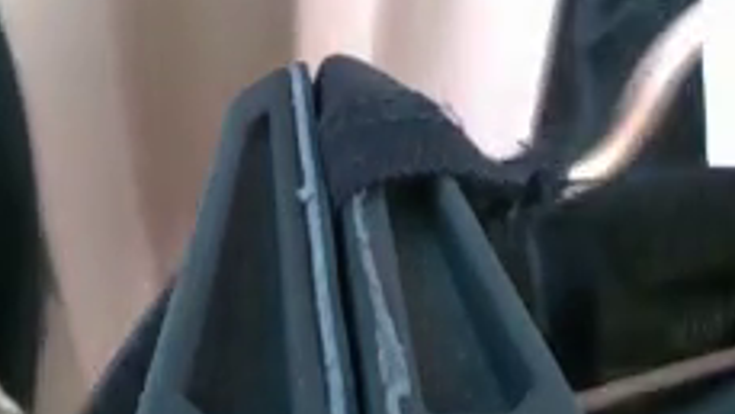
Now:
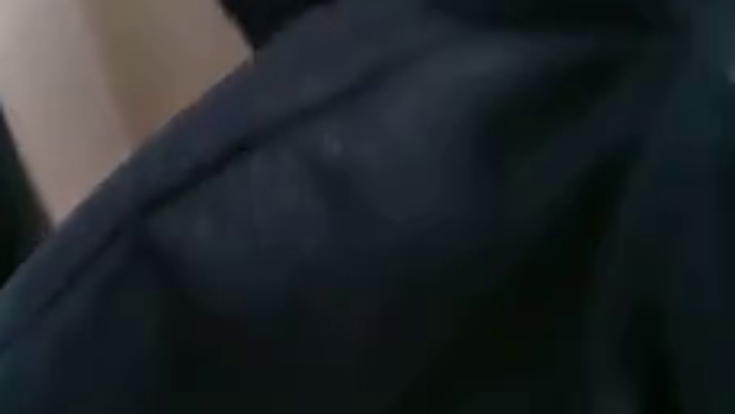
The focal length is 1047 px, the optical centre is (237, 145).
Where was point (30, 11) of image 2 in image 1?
[62, 13]
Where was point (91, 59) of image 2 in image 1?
[114, 76]
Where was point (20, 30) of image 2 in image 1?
[47, 32]
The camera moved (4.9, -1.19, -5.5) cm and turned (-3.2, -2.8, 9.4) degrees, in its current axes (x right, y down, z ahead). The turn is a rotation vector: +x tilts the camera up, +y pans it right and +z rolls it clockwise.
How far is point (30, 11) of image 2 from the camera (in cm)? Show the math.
Match in image 1: (62, 13)
Lens distortion: small
Corrected for the turn = (62, 13) rotated by (3.2, 2.8, -9.4) degrees = (89, -19)
Shift in x = 89 - 30 = 59 px
Pixels from centre = 89 - 237 = -148 px
Depth = (focal length · move right - pixels from centre · move ahead) / shift = (1047 · 4.9 - (-148) · (-5.5)) / 59 = (5130.3 - 814) / 59 = 4316.3 / 59 = 73.2 cm
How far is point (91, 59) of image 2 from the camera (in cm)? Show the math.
Match in image 1: (114, 76)
Lens distortion: small
Corrected for the turn = (114, 76) rotated by (3.2, 2.8, -9.4) degrees = (151, 35)
Shift in x = 151 - 91 = 60 px
Pixels from centre = 151 - 237 = -86 px
Depth = (focal length · move right - pixels from centre · move ahead) / shift = (1047 · 4.9 - (-86) · (-5.5)) / 60 = (5130.3 - 473) / 60 = 4657.3 / 60 = 77.6 cm
